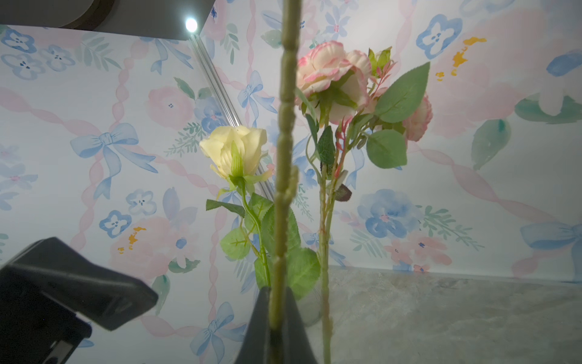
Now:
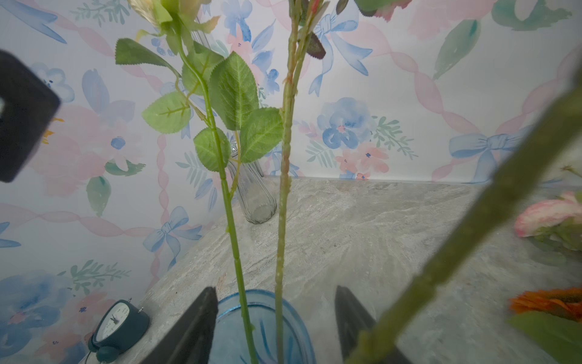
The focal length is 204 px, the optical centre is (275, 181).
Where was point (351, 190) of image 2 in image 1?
[410, 286]
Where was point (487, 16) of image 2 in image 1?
[513, 115]
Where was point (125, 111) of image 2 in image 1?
[190, 215]
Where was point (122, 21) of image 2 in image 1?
[195, 150]
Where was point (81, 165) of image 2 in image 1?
[151, 266]
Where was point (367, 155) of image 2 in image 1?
[421, 244]
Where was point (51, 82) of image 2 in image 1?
[143, 201]
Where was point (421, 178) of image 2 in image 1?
[500, 274]
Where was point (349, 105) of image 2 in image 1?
[388, 196]
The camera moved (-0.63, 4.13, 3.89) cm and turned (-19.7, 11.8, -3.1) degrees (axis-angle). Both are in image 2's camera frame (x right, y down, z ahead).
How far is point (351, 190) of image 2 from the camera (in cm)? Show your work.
Same point in image 1: (410, 286)
Lens distortion: small, but non-square pixels can throw off triangulation
Depth by eye ≈ 55.6 cm
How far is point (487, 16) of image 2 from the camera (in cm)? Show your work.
Same point in image 1: (513, 115)
Lens distortion: small, but non-square pixels can throw off triangulation
Depth by eye ≈ 32.5 cm
